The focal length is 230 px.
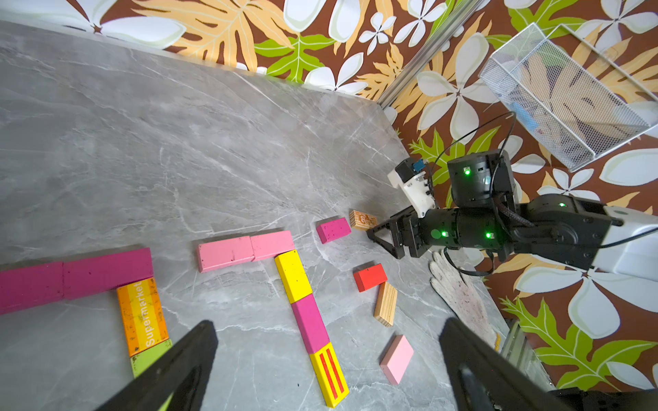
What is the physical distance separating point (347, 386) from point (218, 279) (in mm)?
201

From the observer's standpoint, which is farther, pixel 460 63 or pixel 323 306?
pixel 460 63

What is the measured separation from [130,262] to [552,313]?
843mm

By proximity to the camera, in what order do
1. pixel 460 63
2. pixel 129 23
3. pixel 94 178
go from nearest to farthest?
pixel 94 178 < pixel 129 23 < pixel 460 63

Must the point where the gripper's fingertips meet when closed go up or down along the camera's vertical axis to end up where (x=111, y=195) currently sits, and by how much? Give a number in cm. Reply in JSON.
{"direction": "up", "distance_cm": 5.8}

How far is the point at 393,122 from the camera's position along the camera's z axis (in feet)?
2.689

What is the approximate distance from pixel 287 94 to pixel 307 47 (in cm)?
11.3

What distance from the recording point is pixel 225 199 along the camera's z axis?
322 mm

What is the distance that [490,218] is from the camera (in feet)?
1.006

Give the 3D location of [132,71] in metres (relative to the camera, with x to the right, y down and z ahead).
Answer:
(-0.280, -0.177, 0.330)

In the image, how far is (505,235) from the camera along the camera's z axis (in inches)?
11.96

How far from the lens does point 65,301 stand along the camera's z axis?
0.651 ft

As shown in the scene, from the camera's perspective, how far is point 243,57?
48.0cm

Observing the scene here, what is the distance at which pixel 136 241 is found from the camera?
24.5cm

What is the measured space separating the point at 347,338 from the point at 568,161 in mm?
494

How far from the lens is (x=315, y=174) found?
0.449m

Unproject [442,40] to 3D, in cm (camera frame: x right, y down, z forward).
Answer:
(33.3, -43.7, 66.3)

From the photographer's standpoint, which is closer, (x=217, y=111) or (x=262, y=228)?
(x=262, y=228)

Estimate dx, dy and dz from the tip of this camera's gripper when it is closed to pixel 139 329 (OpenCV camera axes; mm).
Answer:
(-167, 56, 110)

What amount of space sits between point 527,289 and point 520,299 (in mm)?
34

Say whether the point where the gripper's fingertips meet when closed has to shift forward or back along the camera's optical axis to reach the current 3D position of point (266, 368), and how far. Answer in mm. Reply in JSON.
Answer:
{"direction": "forward", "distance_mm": 163}

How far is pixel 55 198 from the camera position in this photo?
8.83 inches

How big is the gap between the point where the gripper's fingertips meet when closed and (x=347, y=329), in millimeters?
272

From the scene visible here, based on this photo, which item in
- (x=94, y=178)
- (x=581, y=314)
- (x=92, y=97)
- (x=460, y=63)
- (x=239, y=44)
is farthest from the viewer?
(x=460, y=63)

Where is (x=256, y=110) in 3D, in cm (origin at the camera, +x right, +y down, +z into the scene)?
(-13.5, -16.4, 43.6)

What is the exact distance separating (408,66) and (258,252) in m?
0.722

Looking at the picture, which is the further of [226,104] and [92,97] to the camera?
[226,104]
